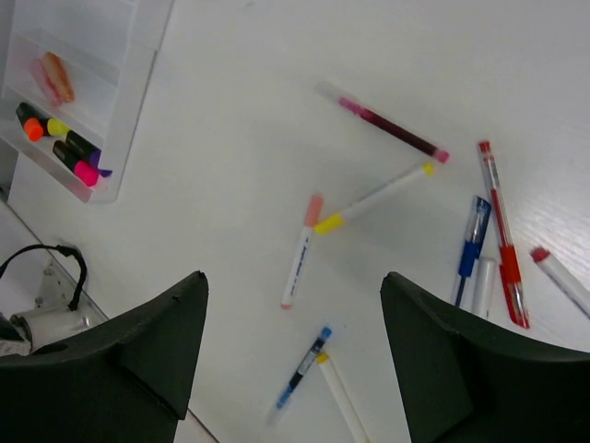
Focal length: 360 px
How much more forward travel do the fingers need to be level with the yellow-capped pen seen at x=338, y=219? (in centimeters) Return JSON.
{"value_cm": 15.0}
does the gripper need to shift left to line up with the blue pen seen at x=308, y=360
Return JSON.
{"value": false}
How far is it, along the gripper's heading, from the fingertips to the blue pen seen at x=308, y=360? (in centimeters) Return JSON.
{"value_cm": 5.8}
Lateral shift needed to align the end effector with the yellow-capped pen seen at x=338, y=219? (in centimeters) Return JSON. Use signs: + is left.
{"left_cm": -4.0}
